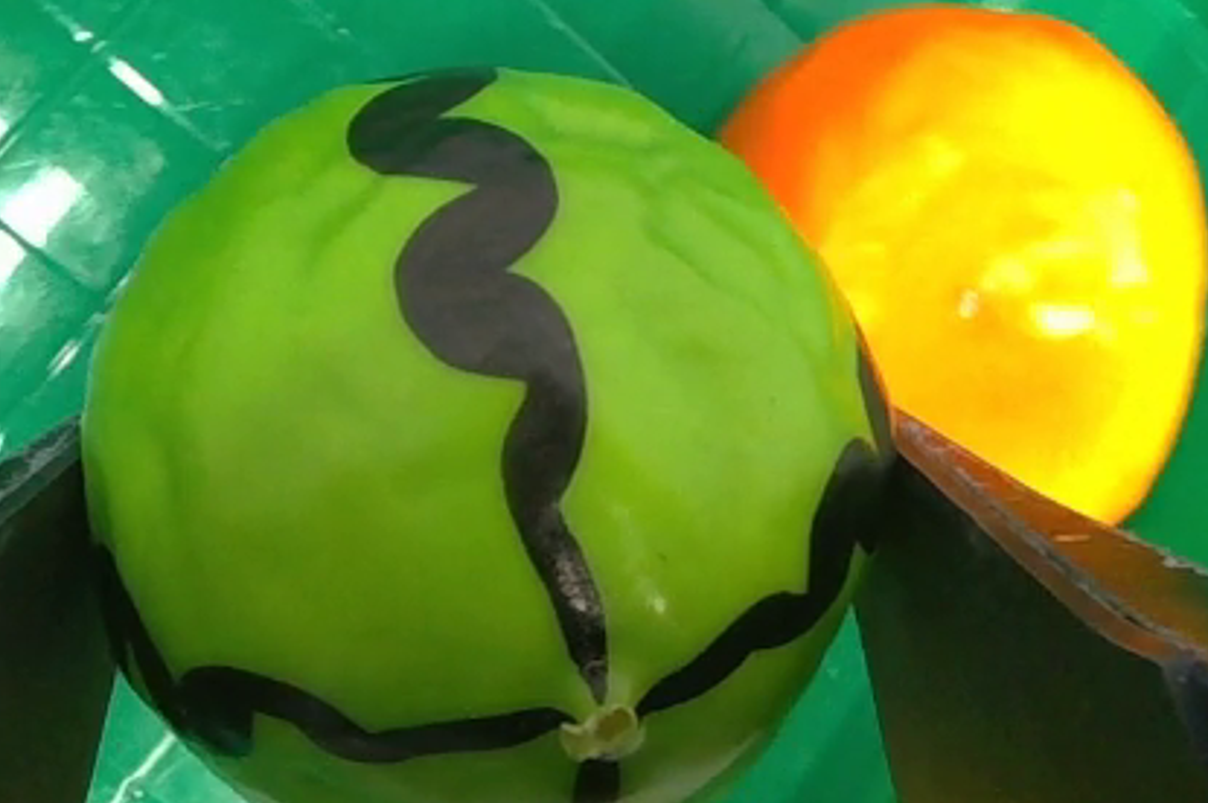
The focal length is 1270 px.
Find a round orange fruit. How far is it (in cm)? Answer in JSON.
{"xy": [964, 146], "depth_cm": 16.4}
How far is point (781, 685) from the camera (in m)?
0.108
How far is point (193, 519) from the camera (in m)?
0.101
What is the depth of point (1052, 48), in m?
0.168
